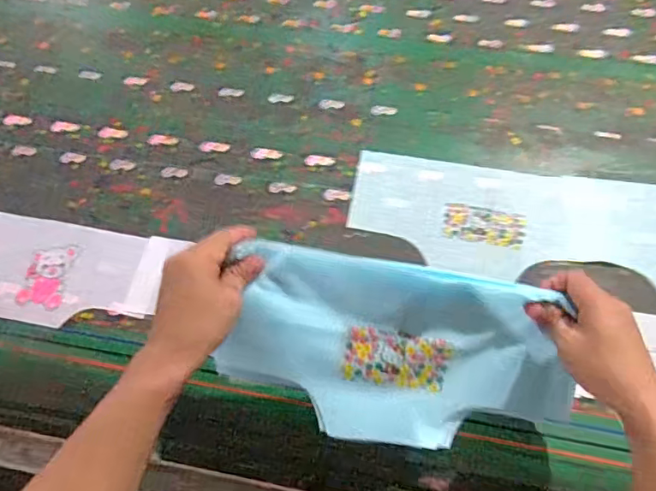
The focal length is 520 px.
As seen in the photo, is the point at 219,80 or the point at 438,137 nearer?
the point at 438,137

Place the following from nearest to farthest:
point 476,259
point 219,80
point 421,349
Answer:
point 421,349 < point 476,259 < point 219,80

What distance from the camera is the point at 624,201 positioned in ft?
2.214

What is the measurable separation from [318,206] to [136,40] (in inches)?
17.47

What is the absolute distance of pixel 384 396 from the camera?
19.68 inches

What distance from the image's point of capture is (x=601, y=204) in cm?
67.0

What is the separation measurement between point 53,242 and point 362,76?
0.491 meters

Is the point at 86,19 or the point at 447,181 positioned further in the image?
the point at 86,19

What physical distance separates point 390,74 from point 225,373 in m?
0.505

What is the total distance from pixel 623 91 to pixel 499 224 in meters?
0.296

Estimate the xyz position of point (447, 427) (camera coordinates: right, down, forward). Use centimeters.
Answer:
(11.5, 17.6, 50.5)

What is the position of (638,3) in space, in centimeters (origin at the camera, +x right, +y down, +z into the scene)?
(48.4, -37.7, 81.5)

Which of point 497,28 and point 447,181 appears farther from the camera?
point 497,28

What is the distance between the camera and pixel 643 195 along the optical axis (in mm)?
676

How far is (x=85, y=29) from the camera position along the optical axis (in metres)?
0.868

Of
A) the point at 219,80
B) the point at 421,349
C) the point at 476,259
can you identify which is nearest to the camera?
the point at 421,349

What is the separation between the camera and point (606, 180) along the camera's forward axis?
2.250 feet

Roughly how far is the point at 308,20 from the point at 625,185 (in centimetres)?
53.2

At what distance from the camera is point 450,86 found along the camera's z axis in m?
0.761

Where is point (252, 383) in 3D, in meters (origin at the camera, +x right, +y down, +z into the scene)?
(-0.074, 0.135, 0.510)

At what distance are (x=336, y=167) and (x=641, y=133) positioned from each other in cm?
41.7

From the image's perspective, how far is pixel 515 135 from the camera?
722 mm

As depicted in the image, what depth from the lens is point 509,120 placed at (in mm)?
736
